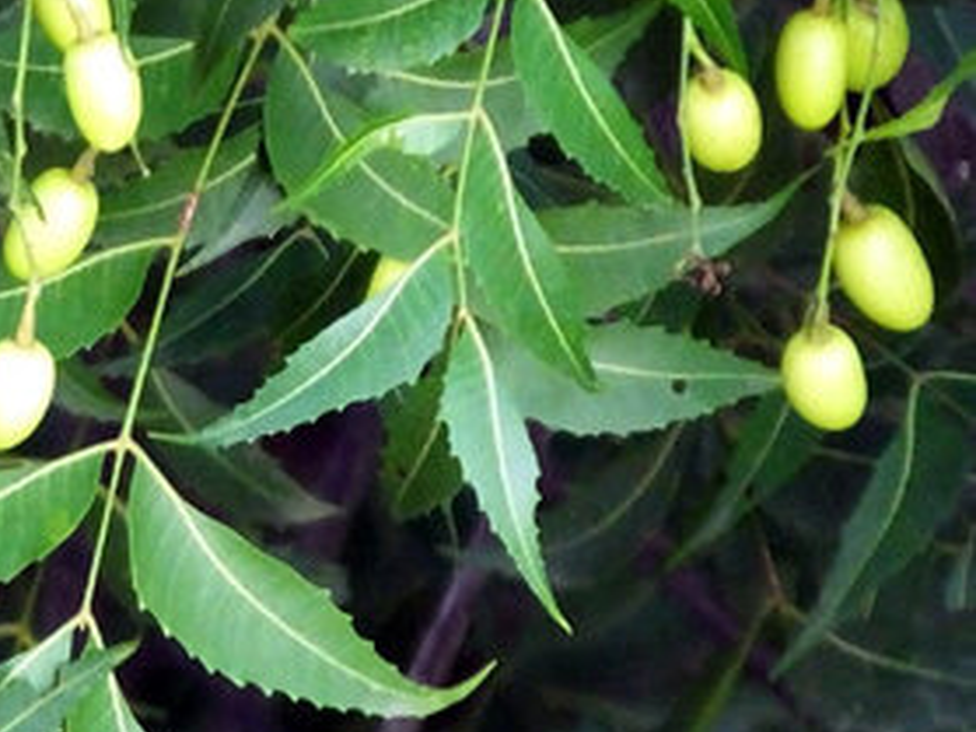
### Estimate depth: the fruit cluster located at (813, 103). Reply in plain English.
Looks like 627 millimetres.

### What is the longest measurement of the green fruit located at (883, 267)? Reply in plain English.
About 19 millimetres.

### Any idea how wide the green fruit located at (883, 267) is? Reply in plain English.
11 millimetres, roughly.

